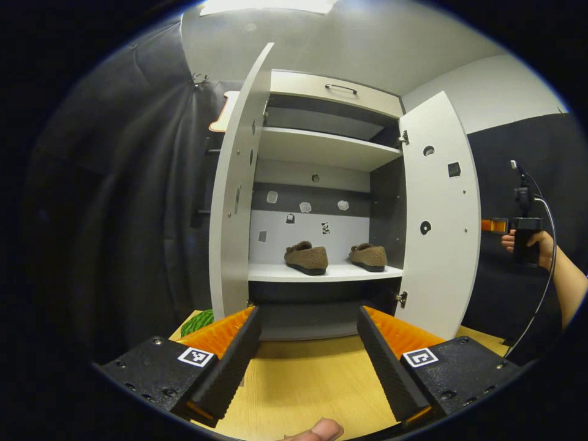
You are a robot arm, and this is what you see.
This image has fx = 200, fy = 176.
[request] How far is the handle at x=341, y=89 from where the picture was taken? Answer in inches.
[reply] approximately 20.7 in
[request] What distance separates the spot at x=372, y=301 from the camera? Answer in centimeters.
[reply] approximately 64.0 cm
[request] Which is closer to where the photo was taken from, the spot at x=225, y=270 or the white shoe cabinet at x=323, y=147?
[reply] the spot at x=225, y=270
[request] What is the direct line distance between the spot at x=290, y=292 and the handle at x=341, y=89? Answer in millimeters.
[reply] approximately 866 mm
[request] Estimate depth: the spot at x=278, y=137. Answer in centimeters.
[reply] approximately 54.7 cm
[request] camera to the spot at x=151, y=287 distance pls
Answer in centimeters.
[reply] approximately 55.3 cm
